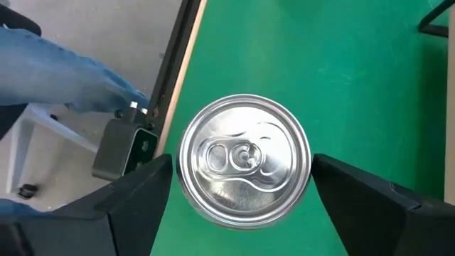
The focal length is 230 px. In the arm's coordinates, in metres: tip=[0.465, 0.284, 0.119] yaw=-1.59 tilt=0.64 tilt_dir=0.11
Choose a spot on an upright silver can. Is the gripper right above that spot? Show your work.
Upright silver can: pixel (244, 161)
Going straight down, the gripper lands at: (249, 167)
Offset right in the image ~ -0.002 m
Offset up in the image ~ 0.001 m
Image right, in the arm's axes = (cos(yaw), sin(yaw)) = (cos(-1.59), sin(-1.59)) = (-0.019, -1.000)
Image up, in the arm's axes = (-sin(yaw), cos(yaw)) = (1.000, -0.019)
Move = offset right * image right + offset up * image up = -0.002 * (-0.019, -1.000) + 0.001 * (1.000, -0.019) = (0.001, 0.002) m
New position = tip + move = (0.465, 0.284) + (0.001, 0.002) = (0.466, 0.286) m
Length of the move = sqrt(0.001**2 + 0.002**2) = 0.002 m
Lined up (within 0.02 m)? 0.002 < 0.02, so yes
